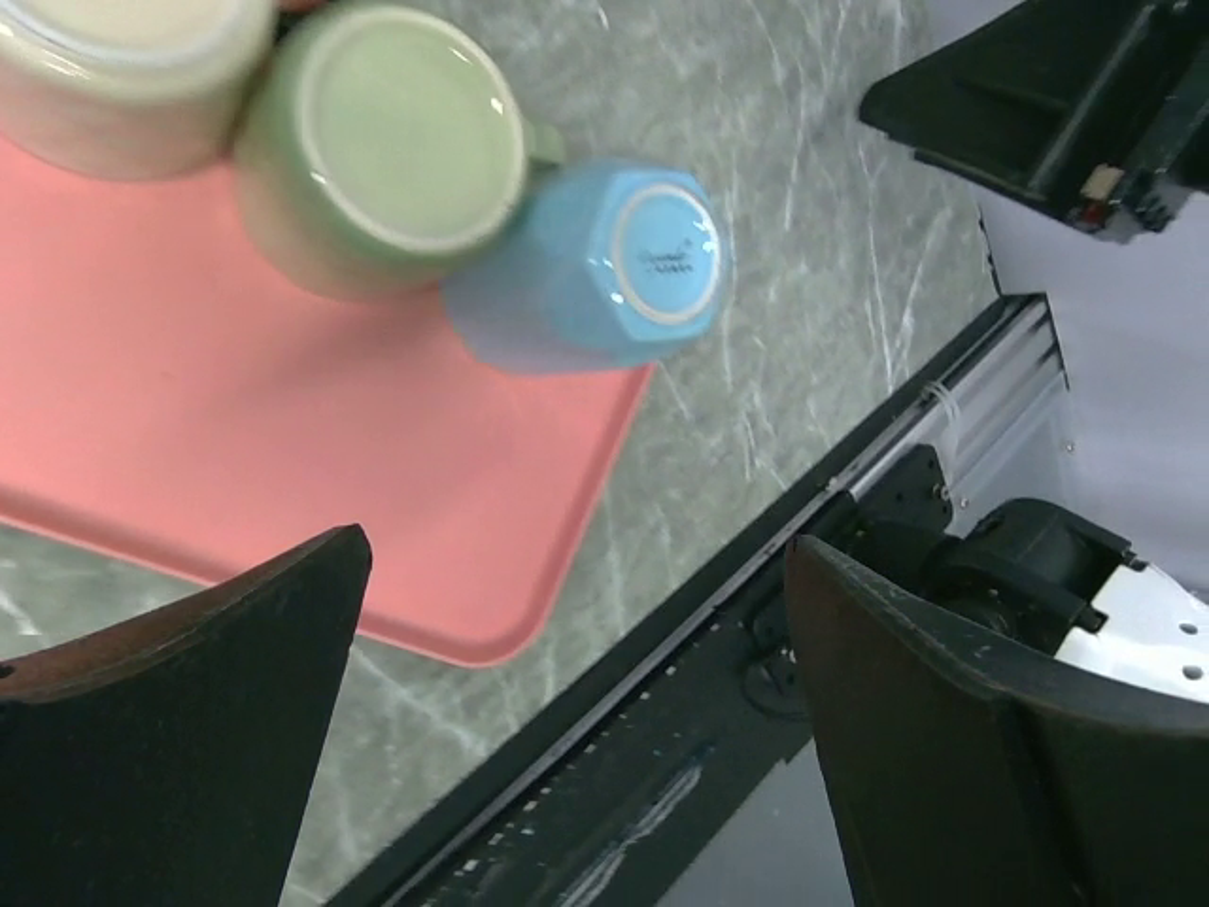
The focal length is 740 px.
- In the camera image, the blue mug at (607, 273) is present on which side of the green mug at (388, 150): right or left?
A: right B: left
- A
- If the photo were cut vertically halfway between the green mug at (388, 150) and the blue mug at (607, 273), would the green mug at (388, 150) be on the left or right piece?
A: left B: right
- A
